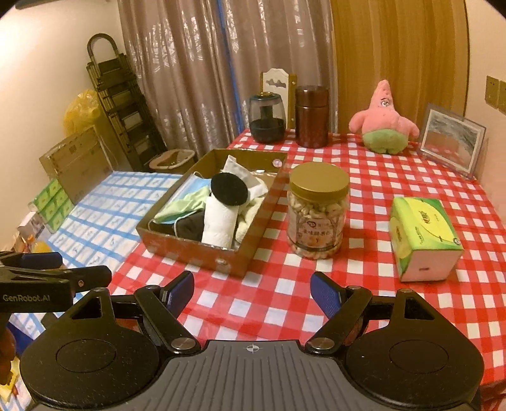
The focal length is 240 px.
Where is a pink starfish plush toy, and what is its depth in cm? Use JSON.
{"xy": [384, 120], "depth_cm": 56.8}
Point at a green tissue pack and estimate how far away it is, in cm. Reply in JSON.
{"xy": [424, 237], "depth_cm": 26.8}
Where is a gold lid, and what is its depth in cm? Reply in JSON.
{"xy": [319, 179], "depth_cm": 33.0}
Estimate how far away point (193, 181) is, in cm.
53.5
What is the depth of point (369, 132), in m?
0.61
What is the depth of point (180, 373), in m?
0.04
